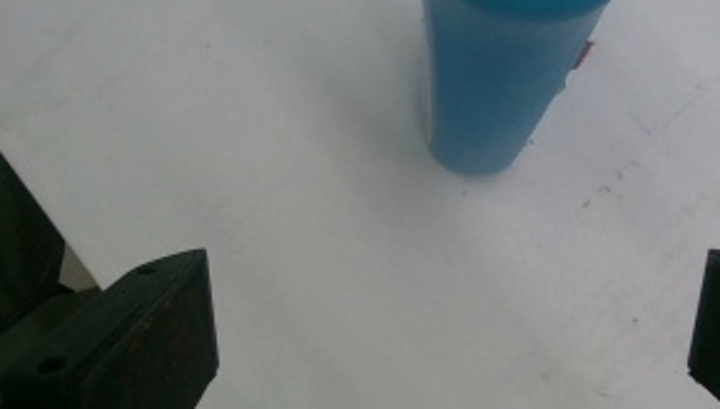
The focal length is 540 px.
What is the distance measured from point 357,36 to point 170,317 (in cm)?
21.7

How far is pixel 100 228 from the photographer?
0.274 metres

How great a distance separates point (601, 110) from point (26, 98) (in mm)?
286

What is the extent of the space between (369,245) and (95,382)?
19.8 cm

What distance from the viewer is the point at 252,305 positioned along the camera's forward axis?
0.259 metres

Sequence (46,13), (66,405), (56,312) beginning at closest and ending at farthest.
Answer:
(66,405) < (46,13) < (56,312)

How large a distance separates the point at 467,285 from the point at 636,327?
0.079 meters

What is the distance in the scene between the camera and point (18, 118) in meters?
0.290

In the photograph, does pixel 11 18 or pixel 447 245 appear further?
pixel 11 18

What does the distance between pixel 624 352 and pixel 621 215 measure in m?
0.063

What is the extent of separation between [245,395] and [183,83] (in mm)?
155

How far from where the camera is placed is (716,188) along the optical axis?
0.240 m

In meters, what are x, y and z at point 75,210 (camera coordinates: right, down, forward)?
(-0.139, 0.004, 0.278)

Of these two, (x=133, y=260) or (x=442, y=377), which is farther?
(x=133, y=260)

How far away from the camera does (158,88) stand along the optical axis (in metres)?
0.282

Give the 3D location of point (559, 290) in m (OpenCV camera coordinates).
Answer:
(0.092, 0.040, 0.242)

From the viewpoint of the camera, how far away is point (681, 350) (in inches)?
9.07

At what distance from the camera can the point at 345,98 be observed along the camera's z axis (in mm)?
269

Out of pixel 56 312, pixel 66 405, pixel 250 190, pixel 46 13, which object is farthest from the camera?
pixel 56 312

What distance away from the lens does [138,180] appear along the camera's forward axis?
0.276 metres

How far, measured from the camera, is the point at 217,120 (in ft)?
0.904

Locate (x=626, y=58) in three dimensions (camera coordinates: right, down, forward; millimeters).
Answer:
(128, -70, 254)

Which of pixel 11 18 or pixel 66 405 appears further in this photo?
pixel 11 18
